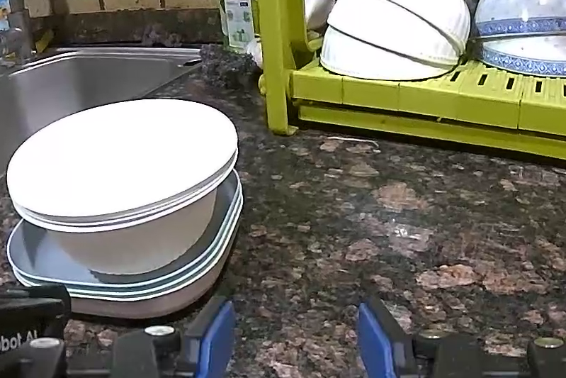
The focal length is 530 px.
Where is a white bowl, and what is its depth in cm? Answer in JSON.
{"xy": [351, 58], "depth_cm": 41.2}
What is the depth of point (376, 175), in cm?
38.9
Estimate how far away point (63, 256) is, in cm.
29.3
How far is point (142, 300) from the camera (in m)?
0.240
